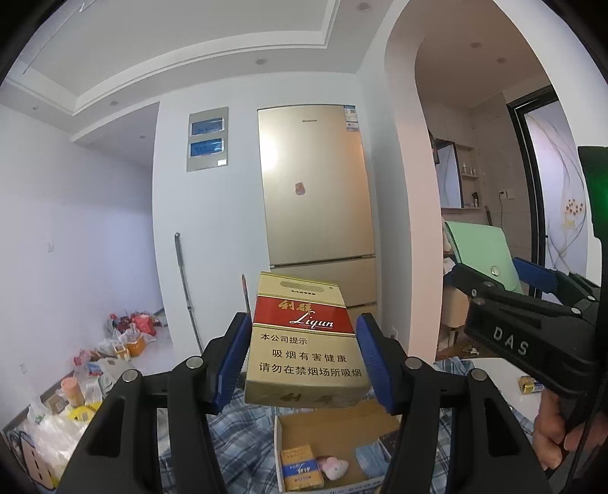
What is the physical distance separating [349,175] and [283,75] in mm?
1217

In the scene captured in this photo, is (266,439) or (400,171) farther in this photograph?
(400,171)

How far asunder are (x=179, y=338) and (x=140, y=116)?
2112 millimetres

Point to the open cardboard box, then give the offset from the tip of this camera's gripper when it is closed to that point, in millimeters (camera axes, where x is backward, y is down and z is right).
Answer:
(288, 425), offset (-234, 292, -29)

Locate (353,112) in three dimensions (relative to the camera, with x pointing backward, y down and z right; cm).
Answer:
(-105.7, -76.8, 26.3)

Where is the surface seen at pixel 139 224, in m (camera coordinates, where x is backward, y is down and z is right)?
(-2.839, -0.482, -2.451)

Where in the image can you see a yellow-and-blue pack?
(300,467)

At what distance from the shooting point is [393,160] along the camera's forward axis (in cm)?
128.7

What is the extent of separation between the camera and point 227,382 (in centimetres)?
7.5

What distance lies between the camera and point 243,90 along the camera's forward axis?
57.95 inches

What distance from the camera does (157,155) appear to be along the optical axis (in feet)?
4.802

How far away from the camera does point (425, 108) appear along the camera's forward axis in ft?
5.168

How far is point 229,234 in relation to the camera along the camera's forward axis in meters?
1.571

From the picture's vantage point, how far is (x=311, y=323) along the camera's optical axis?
123 mm

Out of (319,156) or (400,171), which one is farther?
(400,171)

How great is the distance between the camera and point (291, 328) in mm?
116

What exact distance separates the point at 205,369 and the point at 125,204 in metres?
3.568

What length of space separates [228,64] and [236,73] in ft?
0.468

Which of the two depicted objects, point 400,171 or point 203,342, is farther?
point 203,342
